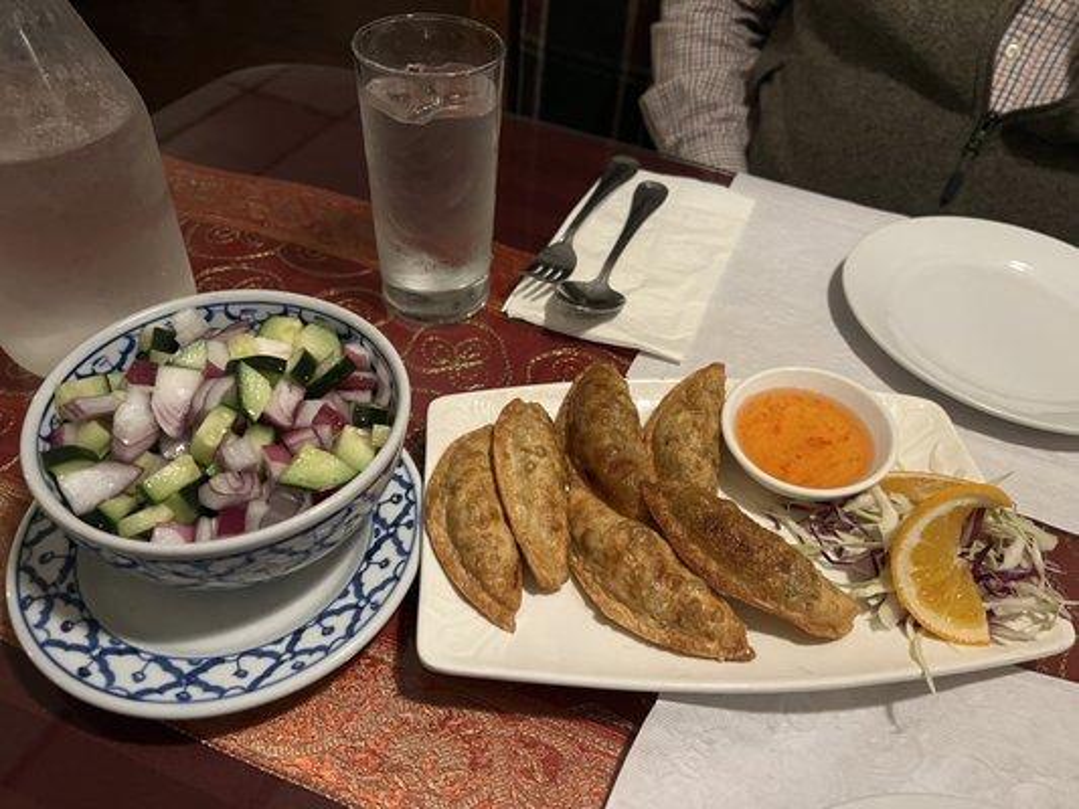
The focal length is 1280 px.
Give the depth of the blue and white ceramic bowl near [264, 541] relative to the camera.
around 46.6 centimetres
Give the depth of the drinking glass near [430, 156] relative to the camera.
around 65.0 centimetres
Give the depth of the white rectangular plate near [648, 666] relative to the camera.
around 52.5 centimetres
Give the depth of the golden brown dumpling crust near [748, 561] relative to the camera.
around 54.7 centimetres
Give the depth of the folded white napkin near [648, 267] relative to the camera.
around 74.8 centimetres
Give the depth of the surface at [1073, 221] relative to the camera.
around 88.5 centimetres
